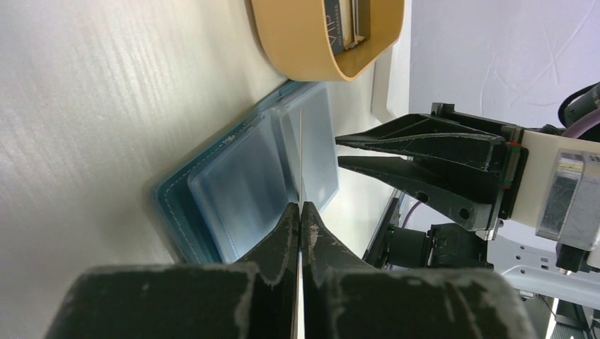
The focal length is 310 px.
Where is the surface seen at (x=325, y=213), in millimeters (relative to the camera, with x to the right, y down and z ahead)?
(19, 39, 279)

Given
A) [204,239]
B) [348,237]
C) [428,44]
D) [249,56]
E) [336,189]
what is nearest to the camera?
[204,239]

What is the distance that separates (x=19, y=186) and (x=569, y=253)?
0.23m

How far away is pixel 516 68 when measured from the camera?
1.858ft

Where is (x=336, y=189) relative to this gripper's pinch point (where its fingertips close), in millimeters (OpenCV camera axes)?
(28, -3, 102)

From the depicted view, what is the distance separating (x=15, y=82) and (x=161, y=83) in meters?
0.04

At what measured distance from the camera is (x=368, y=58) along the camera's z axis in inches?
8.36

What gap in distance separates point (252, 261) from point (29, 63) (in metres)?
0.08

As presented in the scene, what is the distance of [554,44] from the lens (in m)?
0.53

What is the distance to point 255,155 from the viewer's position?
0.526 ft

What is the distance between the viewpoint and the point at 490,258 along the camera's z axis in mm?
414

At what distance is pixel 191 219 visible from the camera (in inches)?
5.09

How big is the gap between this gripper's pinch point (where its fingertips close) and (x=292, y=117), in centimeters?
6.0

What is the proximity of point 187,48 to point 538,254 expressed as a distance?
0.49 m

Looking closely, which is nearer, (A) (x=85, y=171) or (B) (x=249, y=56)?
(A) (x=85, y=171)

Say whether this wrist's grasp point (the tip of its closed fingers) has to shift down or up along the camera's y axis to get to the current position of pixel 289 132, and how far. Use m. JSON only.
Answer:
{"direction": "up", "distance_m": 0.041}

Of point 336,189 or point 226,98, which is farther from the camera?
point 336,189

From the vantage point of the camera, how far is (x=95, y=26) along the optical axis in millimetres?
93

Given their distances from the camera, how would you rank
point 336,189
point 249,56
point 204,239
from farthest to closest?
point 336,189
point 249,56
point 204,239

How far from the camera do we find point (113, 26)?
97 millimetres

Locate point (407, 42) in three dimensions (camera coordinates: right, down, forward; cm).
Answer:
(18.0, -22.4, 53.2)

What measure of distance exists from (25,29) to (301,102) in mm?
129

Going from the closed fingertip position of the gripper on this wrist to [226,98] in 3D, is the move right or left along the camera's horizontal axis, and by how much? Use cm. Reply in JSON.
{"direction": "left", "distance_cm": 3.6}

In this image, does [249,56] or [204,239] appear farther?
[249,56]

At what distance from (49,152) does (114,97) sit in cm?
2.6

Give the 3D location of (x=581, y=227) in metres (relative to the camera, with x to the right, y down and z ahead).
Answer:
(0.135, 0.028, 0.148)

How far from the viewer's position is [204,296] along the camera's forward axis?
0.03 meters
